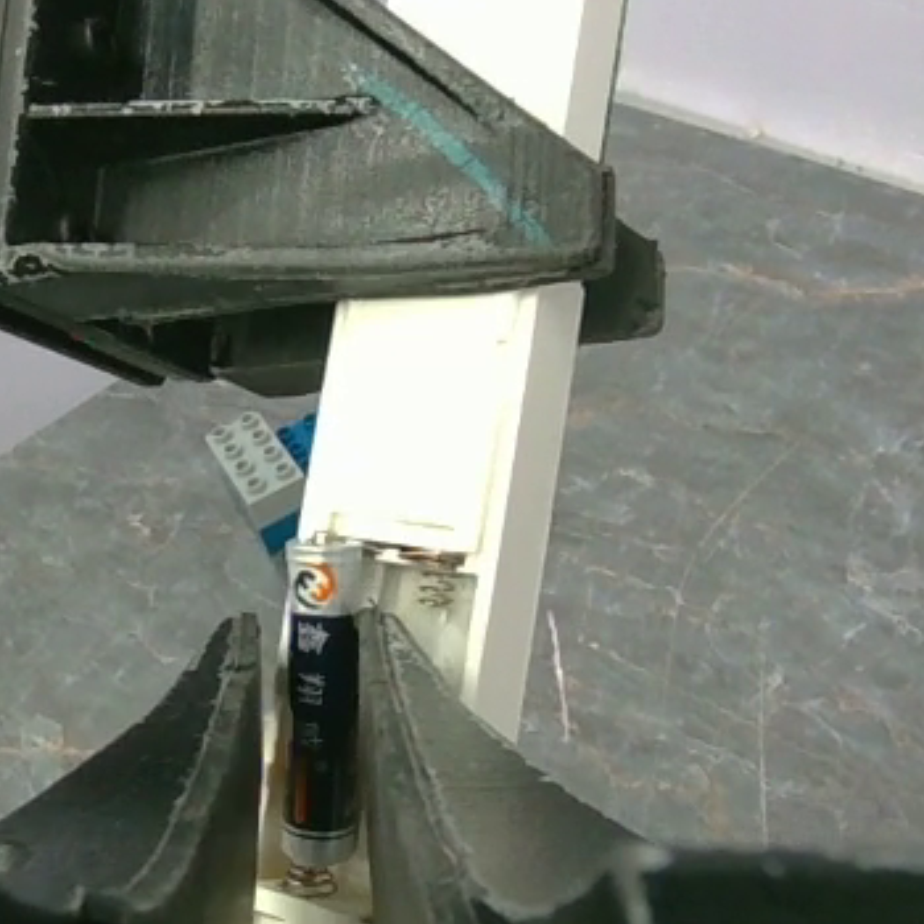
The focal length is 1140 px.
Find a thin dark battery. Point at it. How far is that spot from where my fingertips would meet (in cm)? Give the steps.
Where the fingertips would meet: at (311, 639), depth ~ 14.9 cm
Thin dark battery: at (331, 558), depth ~ 15.0 cm
Ahead = object depth - fingertip depth = 15.0 - 14.9 = 0.1 cm
Right of the fingertips ~ 0.3 cm
Down from the fingertips ~ -1.0 cm
Total distance = sqrt(ahead**2 + right**2 + down**2) = sqrt(0.1**2 + 0.3**2 + (-1.0)**2) = 1.0 cm
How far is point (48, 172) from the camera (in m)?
0.162
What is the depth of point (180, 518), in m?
0.636
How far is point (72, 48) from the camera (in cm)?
16.6
